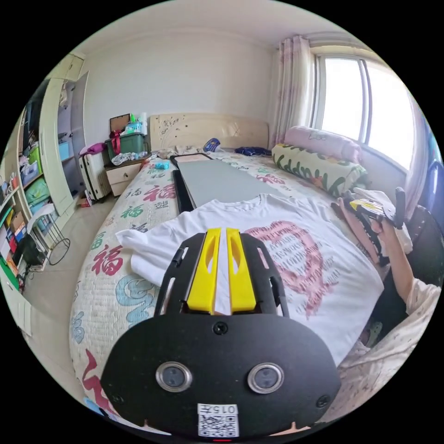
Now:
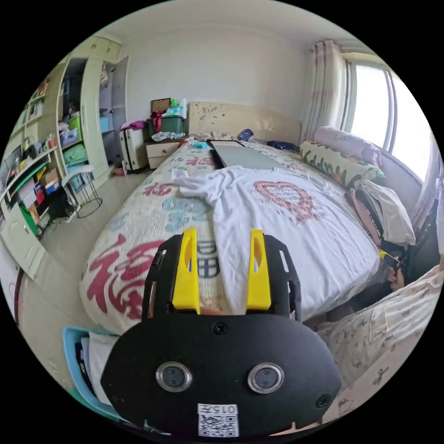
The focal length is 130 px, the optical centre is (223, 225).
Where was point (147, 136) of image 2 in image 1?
[107, 159]
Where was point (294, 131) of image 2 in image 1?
[262, 133]
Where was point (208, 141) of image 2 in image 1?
[172, 158]
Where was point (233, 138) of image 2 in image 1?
[199, 151]
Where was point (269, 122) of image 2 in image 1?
[236, 128]
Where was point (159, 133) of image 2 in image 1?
[119, 155]
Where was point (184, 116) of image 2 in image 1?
[145, 132]
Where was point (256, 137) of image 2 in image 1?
[223, 146]
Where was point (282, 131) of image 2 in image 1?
[250, 136]
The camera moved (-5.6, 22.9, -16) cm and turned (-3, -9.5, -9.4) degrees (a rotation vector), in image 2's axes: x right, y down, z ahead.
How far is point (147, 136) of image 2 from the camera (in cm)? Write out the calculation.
Same point in image 1: (107, 159)
Lens distortion: too large to triangulate
Depth: about 218.9 cm
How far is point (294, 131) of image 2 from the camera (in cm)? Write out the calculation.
Same point in image 1: (262, 133)
Lens distortion: too large to triangulate
Depth: about 256.9 cm
